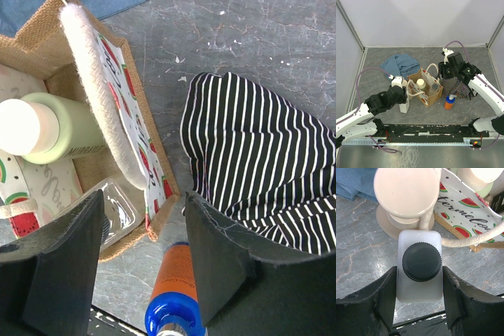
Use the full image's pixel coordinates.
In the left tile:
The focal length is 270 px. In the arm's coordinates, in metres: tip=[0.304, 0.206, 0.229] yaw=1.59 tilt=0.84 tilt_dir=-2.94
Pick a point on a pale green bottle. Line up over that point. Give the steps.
Pale green bottle: pixel (56, 126)
Spot straight below the gripper: (177, 171)
Gap right in the picture ≈ -0.098 m
Gap up in the picture ≈ 0.049 m
Picture right, in the arm's axes = (cos(yaw), sin(yaw)) = (cos(1.59), sin(1.59)) = (-0.019, 1.000)
Picture up, in the arm's axes = (-sin(yaw), cos(yaw)) = (-1.000, -0.019)
Move = gap right × picture right + gap up × picture up = -0.098 × (-0.019, 1.000) + 0.049 × (-1.000, -0.019) = (-0.047, -0.099) m
New position = tip + move = (0.304, 0.206) + (-0.047, -0.099) = (0.257, 0.107) m
Length of the move = √((-0.047)² + (-0.099)²) = 0.110 m
Lined up already (within 0.02 m)? 0.110 ≥ 0.02, so no
